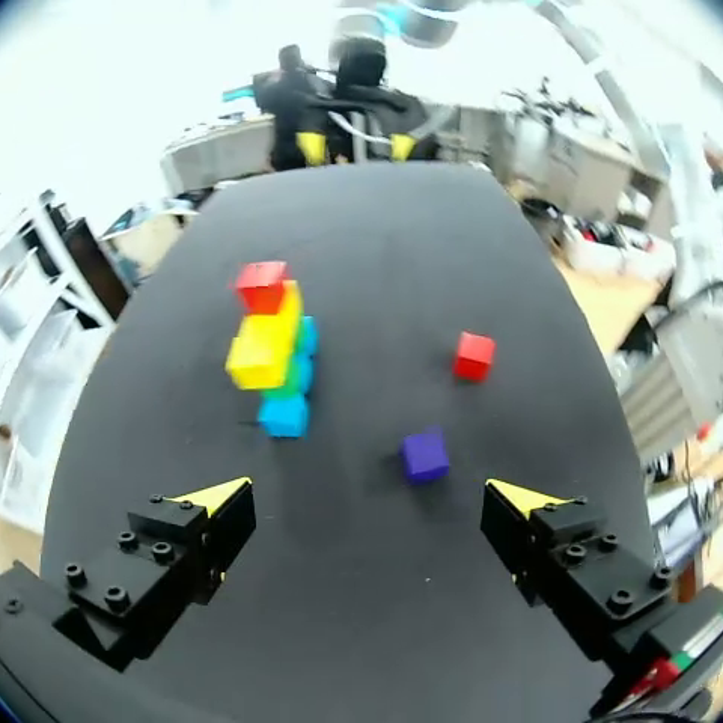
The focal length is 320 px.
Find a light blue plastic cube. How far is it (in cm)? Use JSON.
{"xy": [283, 417], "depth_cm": 25.0}
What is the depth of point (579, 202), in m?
1.42
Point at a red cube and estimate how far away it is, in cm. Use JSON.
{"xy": [475, 353], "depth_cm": 27.7}
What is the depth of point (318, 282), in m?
0.39
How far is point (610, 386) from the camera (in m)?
0.28
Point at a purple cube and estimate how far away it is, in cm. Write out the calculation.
Pixel: (424, 451)
Edge pixels: (404, 460), (444, 452)
Span in pixels = sqrt((444 - 404)^2 + (460 - 452)^2) = 41 px
Real span: about 3.0 cm
Distance from the camera = focal length * real span / span in pixels = 320 * 3.0 / 41 = 23.4 cm
